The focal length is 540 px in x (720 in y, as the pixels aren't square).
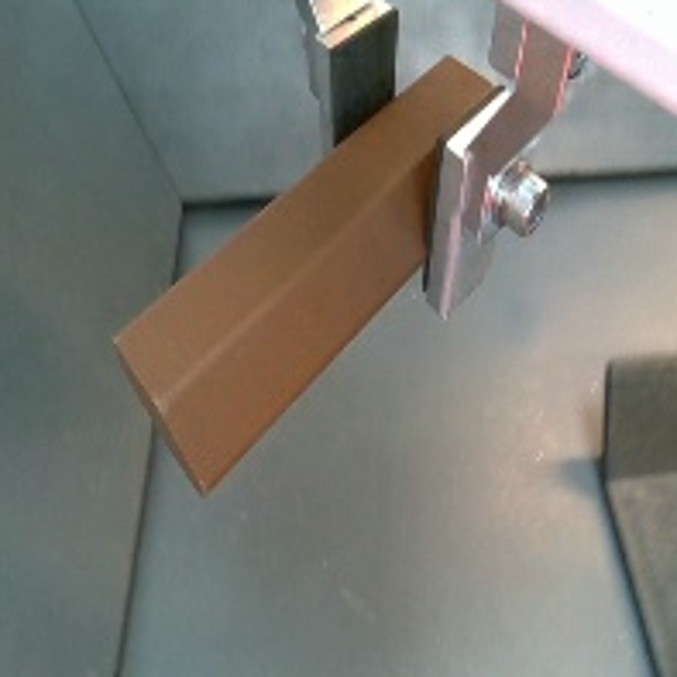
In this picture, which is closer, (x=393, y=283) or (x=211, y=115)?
(x=393, y=283)

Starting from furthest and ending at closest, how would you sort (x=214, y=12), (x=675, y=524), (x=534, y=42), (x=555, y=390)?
(x=214, y=12) > (x=555, y=390) > (x=675, y=524) > (x=534, y=42)

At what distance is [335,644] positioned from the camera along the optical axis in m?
0.213

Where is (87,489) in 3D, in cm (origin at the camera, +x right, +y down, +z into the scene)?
(-9.9, 4.5, 21.8)

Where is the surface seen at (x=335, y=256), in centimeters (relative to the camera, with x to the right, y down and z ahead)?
(-0.1, -1.4, 12.3)

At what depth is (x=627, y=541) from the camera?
0.219 metres

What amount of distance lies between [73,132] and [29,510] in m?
0.142

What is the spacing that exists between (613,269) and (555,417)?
87 mm

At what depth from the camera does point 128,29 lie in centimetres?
30.3

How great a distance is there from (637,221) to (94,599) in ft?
1.039

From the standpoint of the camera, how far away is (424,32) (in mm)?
306

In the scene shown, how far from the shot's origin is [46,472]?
0.684ft

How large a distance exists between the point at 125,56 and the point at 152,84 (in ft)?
0.060

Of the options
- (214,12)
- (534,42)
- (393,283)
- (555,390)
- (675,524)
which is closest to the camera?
(534,42)

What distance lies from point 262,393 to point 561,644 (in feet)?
0.527

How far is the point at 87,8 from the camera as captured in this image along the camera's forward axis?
11.92 inches

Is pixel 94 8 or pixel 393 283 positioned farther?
pixel 94 8

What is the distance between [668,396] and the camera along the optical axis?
0.225m

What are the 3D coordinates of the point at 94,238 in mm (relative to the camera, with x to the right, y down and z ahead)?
(-115, -35, 259)

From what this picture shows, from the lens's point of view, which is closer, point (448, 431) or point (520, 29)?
point (520, 29)

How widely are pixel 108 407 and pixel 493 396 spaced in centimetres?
17.7

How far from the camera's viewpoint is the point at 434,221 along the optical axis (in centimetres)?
13.4

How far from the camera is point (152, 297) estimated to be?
276mm
